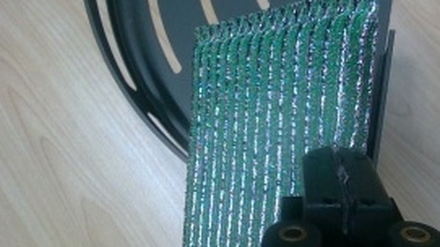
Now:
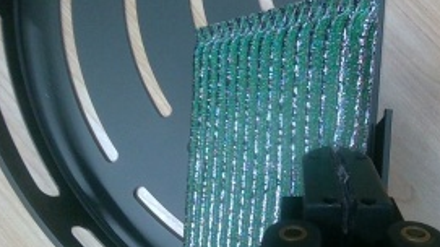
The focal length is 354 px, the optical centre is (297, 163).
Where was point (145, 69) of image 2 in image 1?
[207, 5]
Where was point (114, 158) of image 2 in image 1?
[178, 71]
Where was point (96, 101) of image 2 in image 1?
[168, 27]
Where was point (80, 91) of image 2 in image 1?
[156, 19]
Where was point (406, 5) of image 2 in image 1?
out of view
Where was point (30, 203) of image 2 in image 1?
[122, 84]
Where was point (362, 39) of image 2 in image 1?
moved
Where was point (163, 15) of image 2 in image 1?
out of view
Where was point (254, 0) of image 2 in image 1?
out of view
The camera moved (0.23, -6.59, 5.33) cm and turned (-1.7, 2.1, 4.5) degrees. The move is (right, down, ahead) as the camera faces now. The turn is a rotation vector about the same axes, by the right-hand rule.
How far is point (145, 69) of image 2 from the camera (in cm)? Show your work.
In image 1: (207, 5)
Lens distortion: small
With the camera's turn undone = (207, 5) rotated by (1.7, -2.1, -4.5) degrees = (179, -1)
Parallax in y = -1 - 69 = -70 px
Pixels from centre = -1 - 163 = -164 px
Depth = (focal length * move down - pixels from centre * move ahead) / parallax = (354 * (-6.59) - (-164) * 5.33) / (-70) = (-2332.86 - (-874.12)) / (-70) = -1458.74 / (-70) = 20.8 cm
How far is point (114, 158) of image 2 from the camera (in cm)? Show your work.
In image 1: (178, 71)
Lens distortion: small
With the camera's turn undone = (178, 71) rotated by (1.7, -2.1, -4.5) degrees = (155, 69)
Parallax in y = 69 - 158 = -89 px
Pixels from centre = 69 - 163 = -94 px
Depth = (focal length * move down - pixels from centre * move ahead) / parallax = (354 * (-6.59) - (-94) * 5.33) / (-89) = (-2332.86 - (-501.02)) / (-89) = -1831.84 / (-89) = 20.6 cm
